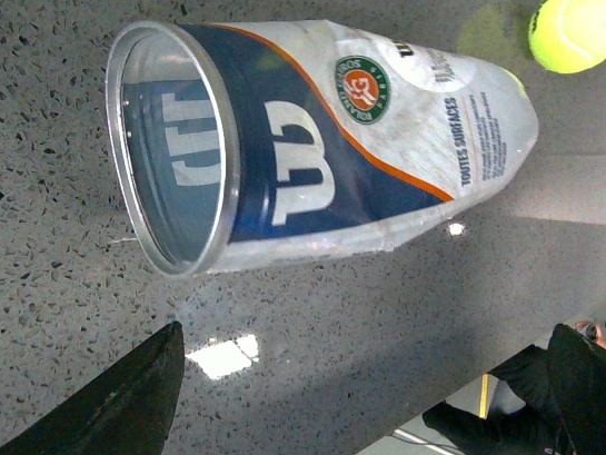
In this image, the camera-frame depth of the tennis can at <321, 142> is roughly 13.3 cm.
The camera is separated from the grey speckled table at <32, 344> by 15.5 cm.
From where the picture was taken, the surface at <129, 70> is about 14.5 cm away.
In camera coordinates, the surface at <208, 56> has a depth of 11.4 cm.
